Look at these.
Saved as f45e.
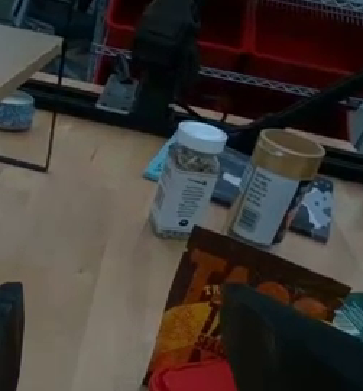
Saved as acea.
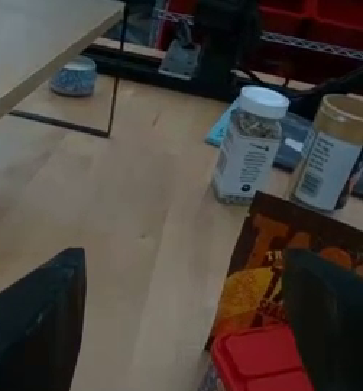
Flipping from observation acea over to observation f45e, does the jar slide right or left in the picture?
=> left
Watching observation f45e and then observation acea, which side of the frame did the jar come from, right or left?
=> left
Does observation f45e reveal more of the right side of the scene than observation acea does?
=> yes
